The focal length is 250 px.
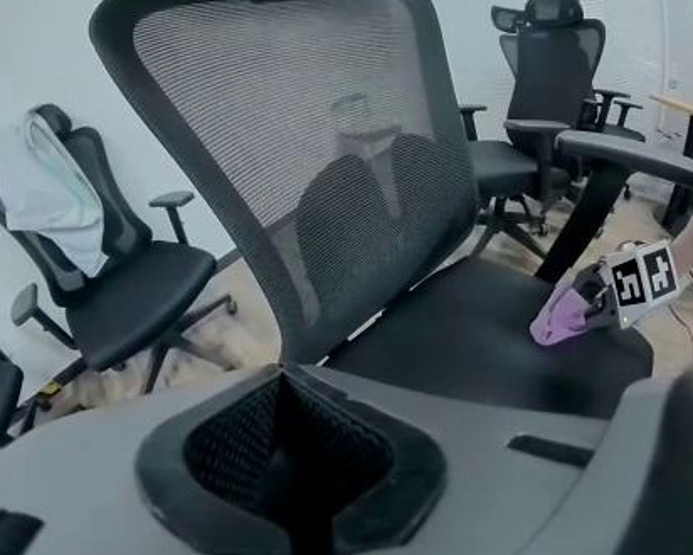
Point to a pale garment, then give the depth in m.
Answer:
(54,194), 0.454 m

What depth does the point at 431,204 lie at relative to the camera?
1.317ft

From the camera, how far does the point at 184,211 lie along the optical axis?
103.8cm

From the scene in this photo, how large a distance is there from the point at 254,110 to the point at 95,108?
1030mm

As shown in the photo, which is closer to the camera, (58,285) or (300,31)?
(300,31)

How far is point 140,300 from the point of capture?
60.8 cm

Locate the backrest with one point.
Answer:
(296, 143)

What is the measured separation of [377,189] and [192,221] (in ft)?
3.66

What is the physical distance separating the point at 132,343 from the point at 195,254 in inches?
13.79

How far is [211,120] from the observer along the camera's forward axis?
0.19m

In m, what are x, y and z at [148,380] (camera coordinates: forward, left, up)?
(0.734, 0.693, -0.414)

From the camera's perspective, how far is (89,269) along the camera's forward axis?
614 mm

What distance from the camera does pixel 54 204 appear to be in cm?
45.9

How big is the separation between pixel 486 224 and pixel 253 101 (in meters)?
1.20

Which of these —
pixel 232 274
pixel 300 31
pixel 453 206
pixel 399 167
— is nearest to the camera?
pixel 300 31

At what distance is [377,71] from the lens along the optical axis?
0.947 ft

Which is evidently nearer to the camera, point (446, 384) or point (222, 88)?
point (222, 88)

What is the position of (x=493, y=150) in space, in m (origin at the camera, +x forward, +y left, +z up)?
(1.030, -0.684, 0.534)

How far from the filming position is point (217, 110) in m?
0.19
